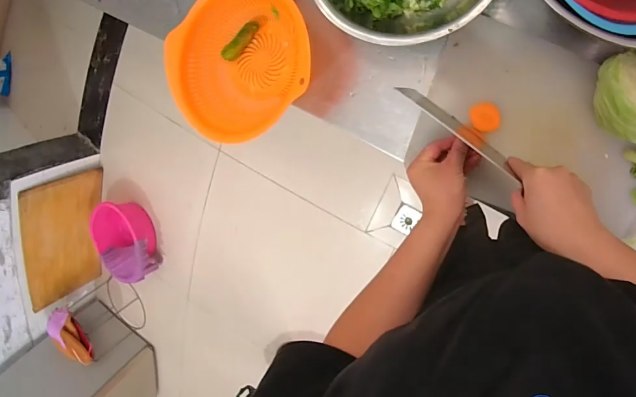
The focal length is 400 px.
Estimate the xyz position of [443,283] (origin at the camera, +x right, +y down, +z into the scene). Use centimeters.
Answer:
(13.1, 9.1, 40.2)

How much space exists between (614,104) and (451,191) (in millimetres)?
225

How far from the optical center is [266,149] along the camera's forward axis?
5.170 ft

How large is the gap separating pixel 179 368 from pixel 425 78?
253.1 centimetres

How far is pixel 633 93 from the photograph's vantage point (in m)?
0.333

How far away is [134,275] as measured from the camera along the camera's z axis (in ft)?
6.119

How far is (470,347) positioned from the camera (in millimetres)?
215

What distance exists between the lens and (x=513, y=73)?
468mm

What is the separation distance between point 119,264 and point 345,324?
188.3 cm

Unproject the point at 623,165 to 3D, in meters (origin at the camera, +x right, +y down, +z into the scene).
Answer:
(0.416, -0.051, 0.432)

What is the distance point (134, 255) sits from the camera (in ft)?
5.874

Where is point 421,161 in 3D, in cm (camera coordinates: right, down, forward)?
(12.9, -4.7, 48.8)

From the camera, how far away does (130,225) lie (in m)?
1.784

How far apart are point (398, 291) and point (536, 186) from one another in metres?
0.178

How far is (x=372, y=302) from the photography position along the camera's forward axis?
0.410m

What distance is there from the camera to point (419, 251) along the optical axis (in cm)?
42.5
